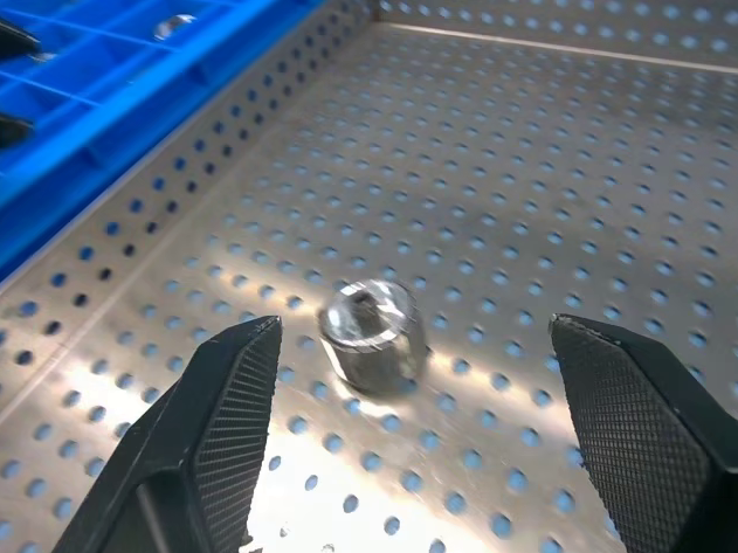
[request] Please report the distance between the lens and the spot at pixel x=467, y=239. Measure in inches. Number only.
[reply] 9.2
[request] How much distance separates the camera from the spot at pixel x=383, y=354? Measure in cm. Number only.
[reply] 17.0
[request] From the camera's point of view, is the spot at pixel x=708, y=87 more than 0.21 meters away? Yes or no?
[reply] Yes
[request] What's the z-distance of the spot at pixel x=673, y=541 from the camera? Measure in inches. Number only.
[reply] 2.5
